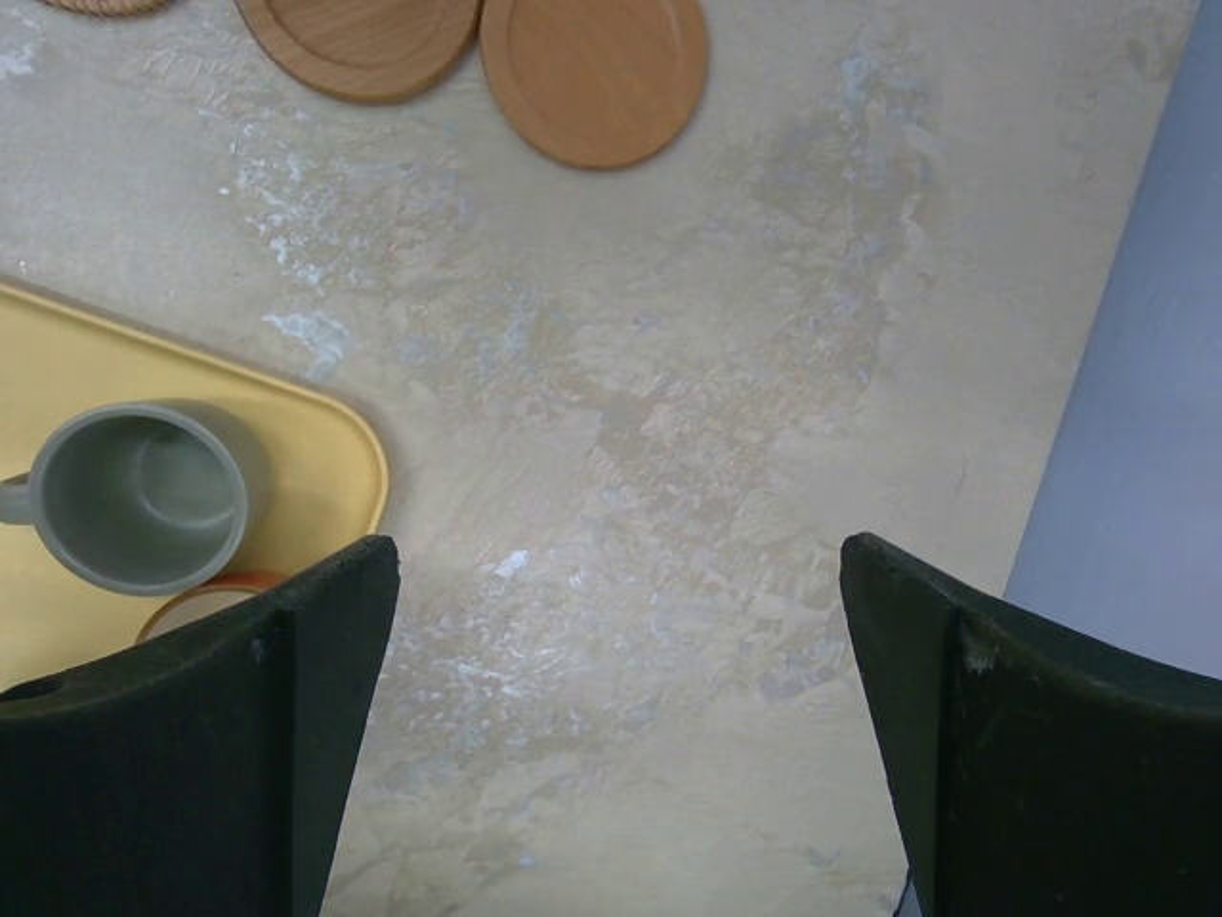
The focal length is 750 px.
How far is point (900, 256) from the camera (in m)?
0.338
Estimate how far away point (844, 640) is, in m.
0.370
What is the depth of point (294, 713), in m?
0.104
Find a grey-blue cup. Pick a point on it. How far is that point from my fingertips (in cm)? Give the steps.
Where the fingertips would meet: pixel (617, 548), depth: about 15.0 cm
Grey-blue cup: pixel (142, 495), depth: about 28.7 cm
Forward = object depth - fingertip depth = 28.7 - 15.0 = 13.7 cm
Right of the fingertips: about -18.5 cm
Down from the fingertips: about -0.5 cm
Straight-line distance = sqrt(forward^2 + right^2 + down^2) = sqrt(13.7^2 + (-18.5)^2 + (-0.5)^2) = 23.0 cm
